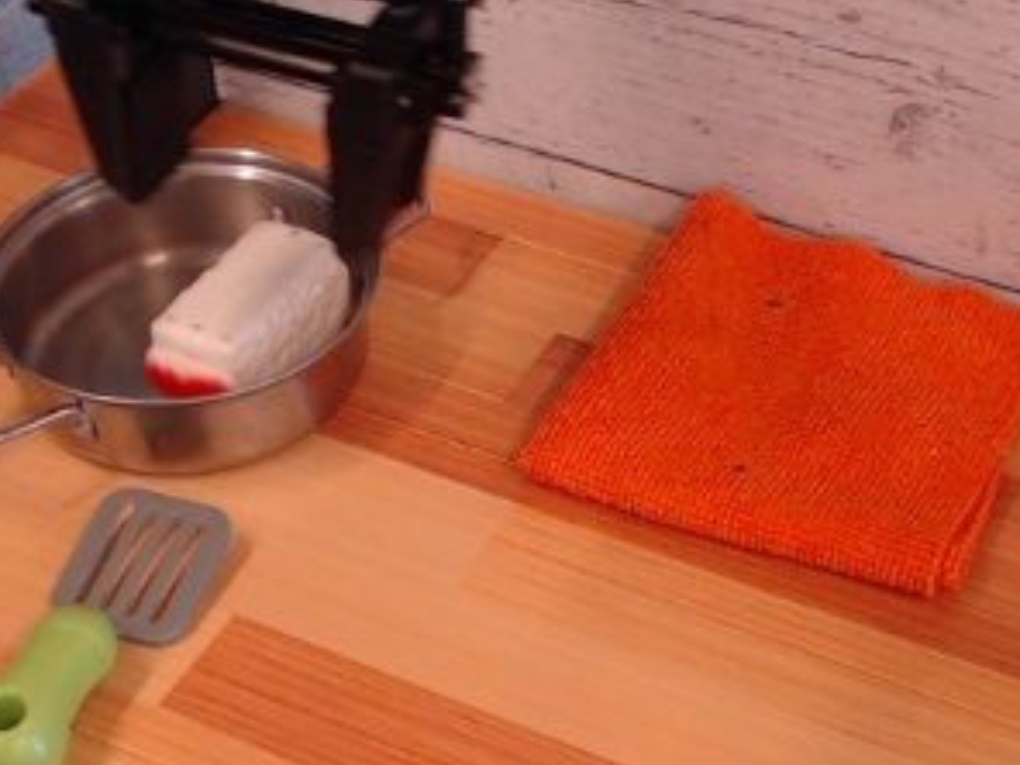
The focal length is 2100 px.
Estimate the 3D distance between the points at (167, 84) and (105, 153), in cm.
2.2
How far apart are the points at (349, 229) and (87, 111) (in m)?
0.062
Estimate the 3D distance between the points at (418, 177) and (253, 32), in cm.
5.0
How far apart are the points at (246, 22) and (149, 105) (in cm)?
3.8
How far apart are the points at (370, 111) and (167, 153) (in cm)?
7.2
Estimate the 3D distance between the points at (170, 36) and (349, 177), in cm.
4.9
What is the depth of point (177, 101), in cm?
47.0
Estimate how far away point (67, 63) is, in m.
0.441
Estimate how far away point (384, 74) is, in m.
0.415
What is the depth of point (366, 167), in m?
0.431
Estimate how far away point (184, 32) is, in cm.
43.7
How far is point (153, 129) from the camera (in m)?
0.463
